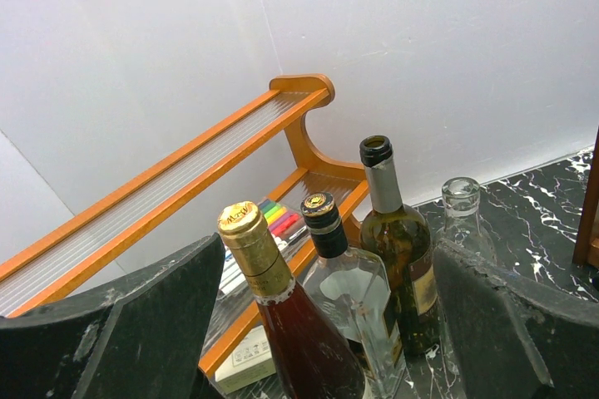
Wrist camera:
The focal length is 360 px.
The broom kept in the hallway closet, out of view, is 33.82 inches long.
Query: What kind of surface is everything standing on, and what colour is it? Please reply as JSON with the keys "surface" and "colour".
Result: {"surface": "marble-patterned top", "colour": "black with white veins"}
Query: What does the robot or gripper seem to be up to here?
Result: Probably reaching for a bottle
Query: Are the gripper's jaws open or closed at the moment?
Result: Open
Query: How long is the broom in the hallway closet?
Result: 33.82 inches
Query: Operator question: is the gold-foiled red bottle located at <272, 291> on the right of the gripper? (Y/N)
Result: N
